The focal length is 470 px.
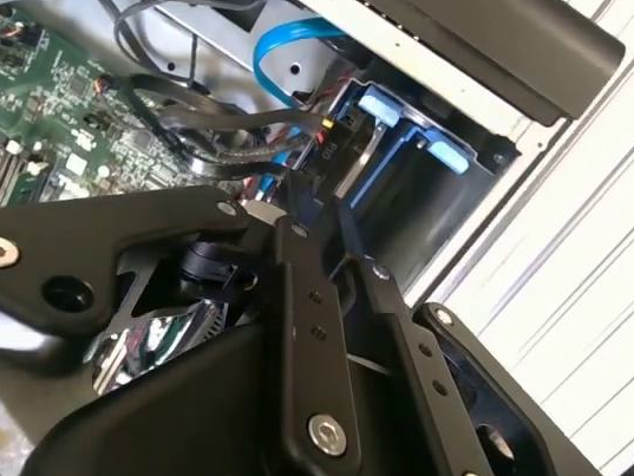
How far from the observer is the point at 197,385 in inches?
2.81

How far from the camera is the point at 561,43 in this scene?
15.7 cm

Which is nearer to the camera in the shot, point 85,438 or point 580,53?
point 85,438

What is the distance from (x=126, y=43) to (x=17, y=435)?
319mm

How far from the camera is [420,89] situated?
178mm

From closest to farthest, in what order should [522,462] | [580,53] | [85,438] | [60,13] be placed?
[85,438] → [522,462] → [580,53] → [60,13]

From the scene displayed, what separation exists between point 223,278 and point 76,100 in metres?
0.29

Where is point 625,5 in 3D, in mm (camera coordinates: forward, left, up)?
(289, -190, 143)

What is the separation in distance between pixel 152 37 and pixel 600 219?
0.34 m

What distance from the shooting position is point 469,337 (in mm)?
117

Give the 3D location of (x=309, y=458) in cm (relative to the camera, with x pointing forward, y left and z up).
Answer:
(6.1, 0.1, -2.8)

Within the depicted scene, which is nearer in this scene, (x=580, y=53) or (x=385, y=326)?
(x=385, y=326)

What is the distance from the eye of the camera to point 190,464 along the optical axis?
0.198 ft

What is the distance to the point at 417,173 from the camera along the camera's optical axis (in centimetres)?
30.8

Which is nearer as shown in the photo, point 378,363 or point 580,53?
point 378,363

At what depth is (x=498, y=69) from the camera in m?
0.16

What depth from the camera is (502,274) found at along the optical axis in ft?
1.17

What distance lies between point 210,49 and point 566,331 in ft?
1.10

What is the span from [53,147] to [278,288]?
317 millimetres

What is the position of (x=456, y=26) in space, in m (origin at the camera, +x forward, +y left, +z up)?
(0.155, -0.046, 0.071)

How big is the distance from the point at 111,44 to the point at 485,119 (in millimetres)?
277

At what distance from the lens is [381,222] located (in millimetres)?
325

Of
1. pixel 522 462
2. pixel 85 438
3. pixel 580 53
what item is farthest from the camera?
pixel 580 53
